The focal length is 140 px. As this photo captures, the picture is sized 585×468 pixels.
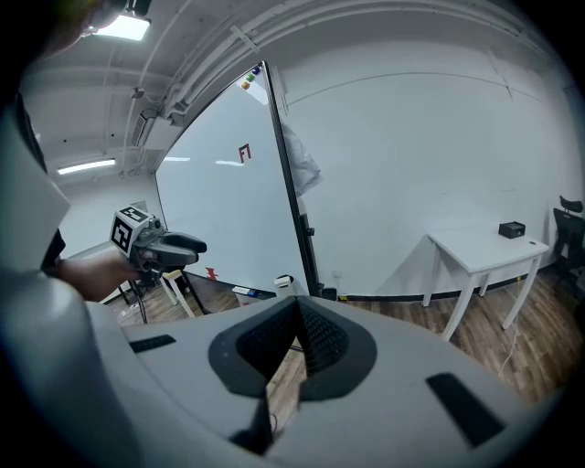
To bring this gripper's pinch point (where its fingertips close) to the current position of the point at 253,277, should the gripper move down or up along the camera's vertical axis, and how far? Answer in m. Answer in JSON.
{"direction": "down", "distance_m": 0.157}

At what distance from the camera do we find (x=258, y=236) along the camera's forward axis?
1.657 feet

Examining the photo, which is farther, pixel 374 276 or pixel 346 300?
pixel 346 300

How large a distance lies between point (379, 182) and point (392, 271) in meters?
0.864

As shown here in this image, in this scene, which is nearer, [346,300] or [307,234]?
[307,234]

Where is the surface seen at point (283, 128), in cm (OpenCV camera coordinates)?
(-3.3, -31.3, 36.3)

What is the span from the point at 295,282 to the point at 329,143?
45.57 inches

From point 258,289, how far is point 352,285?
116.6cm

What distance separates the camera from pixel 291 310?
0.290 feet

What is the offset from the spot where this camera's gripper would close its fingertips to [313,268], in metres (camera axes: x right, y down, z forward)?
(0.068, 0.071, 0.340)

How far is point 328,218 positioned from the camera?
1.275m

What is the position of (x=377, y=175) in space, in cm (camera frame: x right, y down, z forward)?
(68.0, -45.6, 100.1)

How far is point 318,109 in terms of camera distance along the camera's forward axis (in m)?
1.004

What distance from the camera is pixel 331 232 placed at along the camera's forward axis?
130.2cm

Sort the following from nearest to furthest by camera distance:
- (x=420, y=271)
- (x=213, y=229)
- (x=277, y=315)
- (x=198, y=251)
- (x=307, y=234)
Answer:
(x=277, y=315), (x=198, y=251), (x=307, y=234), (x=213, y=229), (x=420, y=271)

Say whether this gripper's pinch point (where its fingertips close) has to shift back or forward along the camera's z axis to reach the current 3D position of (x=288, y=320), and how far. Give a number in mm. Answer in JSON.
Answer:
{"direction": "back", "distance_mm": 22}

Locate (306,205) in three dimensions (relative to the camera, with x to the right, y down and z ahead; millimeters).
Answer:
(115, -250, 1318)

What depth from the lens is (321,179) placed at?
399 mm

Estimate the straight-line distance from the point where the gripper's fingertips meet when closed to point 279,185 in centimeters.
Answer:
36.4

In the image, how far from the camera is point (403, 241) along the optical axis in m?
1.051

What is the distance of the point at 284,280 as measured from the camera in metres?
0.458

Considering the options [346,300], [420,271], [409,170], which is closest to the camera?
[409,170]

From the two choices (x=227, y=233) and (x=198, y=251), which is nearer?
(x=198, y=251)

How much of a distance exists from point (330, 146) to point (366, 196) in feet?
1.776

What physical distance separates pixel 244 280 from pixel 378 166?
125.6cm

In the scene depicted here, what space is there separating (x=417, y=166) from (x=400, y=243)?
2.213 ft

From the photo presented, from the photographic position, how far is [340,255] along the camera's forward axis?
1.336 metres
